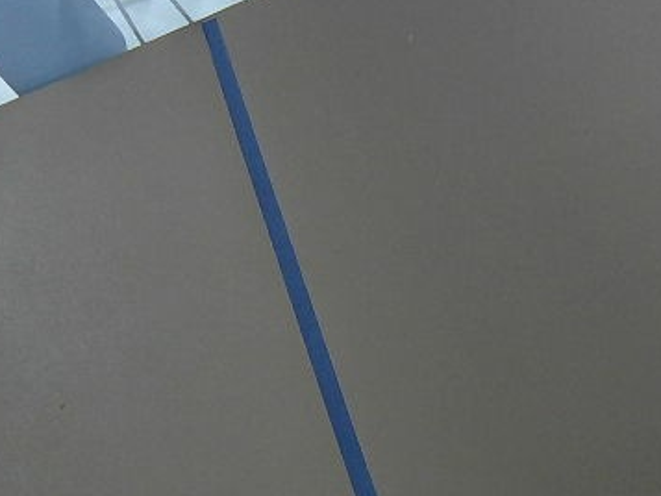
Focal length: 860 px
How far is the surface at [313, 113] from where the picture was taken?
Depth: 48.6 cm.

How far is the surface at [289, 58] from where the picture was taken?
Depth: 50.1 cm.

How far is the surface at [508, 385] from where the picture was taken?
Depth: 41.2 cm.

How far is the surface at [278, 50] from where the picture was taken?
Depth: 50.4 cm.

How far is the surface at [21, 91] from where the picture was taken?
Depth: 55.8 cm.

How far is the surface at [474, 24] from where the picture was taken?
Depth: 47.7 cm.

